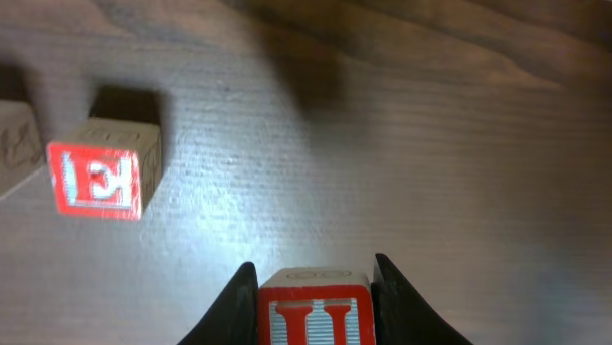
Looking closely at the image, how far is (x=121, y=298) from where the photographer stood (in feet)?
0.597

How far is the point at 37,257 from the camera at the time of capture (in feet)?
0.536

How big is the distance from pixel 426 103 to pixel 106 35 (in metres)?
0.139

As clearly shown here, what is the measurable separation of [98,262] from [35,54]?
0.103 metres

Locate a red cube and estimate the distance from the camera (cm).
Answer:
(317, 312), 7.6 cm

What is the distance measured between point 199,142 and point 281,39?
0.058 meters

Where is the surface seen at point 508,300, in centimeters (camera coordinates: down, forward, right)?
(9.0, 22.7, 14.2)

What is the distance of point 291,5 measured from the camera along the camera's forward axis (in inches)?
5.04

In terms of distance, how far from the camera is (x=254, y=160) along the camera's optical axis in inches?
6.14

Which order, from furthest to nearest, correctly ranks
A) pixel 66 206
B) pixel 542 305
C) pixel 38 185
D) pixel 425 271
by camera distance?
pixel 542 305, pixel 425 271, pixel 38 185, pixel 66 206

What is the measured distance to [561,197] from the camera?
0.628ft

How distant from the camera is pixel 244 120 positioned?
14.6 cm

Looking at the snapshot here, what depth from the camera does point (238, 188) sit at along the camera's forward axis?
161 millimetres

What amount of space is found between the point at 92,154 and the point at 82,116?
0.116ft

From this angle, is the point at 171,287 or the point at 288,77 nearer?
the point at 288,77

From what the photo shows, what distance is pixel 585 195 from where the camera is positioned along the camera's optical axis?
0.634ft

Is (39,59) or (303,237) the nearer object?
(39,59)

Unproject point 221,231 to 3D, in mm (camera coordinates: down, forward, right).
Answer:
(31, 171, -44)
